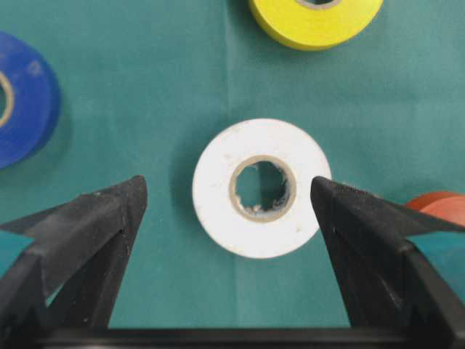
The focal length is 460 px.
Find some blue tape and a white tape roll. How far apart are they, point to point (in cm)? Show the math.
Blue tape: pixel (26, 131), depth ≈ 24.1 cm
White tape roll: pixel (251, 233), depth ≈ 24.9 cm
Offset in the image plane ≈ 13.0 cm
Depth offset = 24.9 - 24.1 = 0.8 cm
Total distance = √(offset in the image plane² + depth offset²) = √(13.0² + 0.8²) = 13.0 cm
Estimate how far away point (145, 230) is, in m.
0.266
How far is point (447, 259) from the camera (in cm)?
9.0
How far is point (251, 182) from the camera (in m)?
0.267
